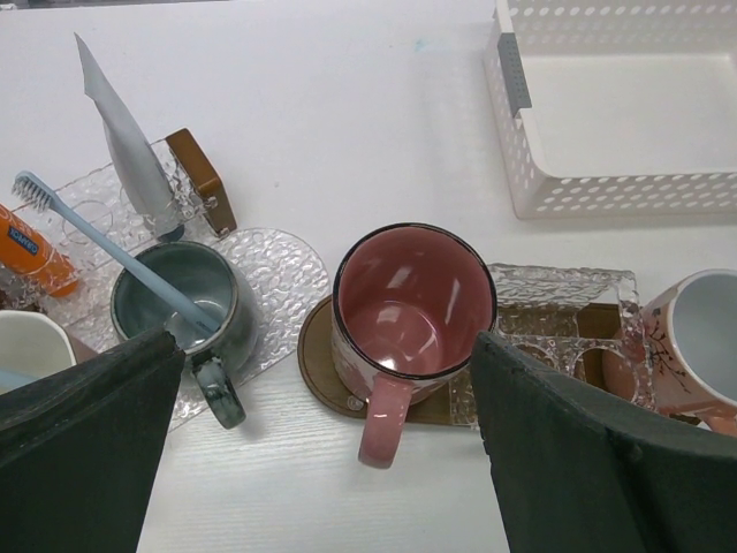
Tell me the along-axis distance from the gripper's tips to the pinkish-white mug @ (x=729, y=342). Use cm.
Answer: Roughly 8.7 centimeters.
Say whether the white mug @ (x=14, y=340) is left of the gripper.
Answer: yes
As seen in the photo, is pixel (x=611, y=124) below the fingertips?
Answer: No.
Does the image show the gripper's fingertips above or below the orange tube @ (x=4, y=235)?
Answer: In the image, the gripper's fingertips are below the orange tube @ (x=4, y=235).
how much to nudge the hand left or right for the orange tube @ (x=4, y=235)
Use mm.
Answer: 206 millimeters to the left to line up with the orange tube @ (x=4, y=235).
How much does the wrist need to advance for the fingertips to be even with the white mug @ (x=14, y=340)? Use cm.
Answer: 7.5 centimeters along the approach axis.
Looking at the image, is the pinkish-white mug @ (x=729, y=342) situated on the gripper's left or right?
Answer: Right, no doubt.
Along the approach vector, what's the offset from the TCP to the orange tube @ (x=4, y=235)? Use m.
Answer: 0.134 meters.
